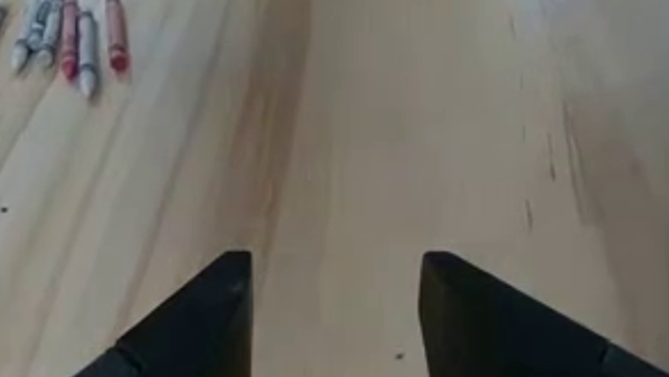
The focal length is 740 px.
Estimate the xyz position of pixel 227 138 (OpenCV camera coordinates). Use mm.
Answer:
(-48, -23, 326)

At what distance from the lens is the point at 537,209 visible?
10.39 inches

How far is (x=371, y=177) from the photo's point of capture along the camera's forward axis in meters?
0.29

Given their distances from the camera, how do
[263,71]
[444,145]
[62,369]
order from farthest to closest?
1. [263,71]
2. [444,145]
3. [62,369]

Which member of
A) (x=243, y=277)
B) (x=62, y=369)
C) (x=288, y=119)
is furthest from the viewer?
(x=288, y=119)

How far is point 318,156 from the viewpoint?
30.6 centimetres

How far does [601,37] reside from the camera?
327 mm

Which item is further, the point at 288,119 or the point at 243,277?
the point at 288,119

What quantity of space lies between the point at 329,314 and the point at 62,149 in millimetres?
171

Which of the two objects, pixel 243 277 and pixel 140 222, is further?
pixel 140 222

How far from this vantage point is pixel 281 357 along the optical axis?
0.24m

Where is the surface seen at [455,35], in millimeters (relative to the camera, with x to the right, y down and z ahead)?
(56, -72, 348)

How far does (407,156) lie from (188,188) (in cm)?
9.2

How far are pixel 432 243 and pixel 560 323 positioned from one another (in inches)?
7.03

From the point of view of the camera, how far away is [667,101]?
0.950 ft

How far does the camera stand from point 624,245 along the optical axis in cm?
24.6

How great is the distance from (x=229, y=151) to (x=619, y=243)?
0.521 feet

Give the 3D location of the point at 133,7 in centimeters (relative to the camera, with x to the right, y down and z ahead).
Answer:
(-12.2, -10.9, 43.5)

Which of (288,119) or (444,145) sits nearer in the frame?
(444,145)

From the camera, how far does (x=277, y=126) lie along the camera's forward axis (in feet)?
1.07

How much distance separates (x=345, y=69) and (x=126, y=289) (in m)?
0.14

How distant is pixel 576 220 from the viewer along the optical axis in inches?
10.14
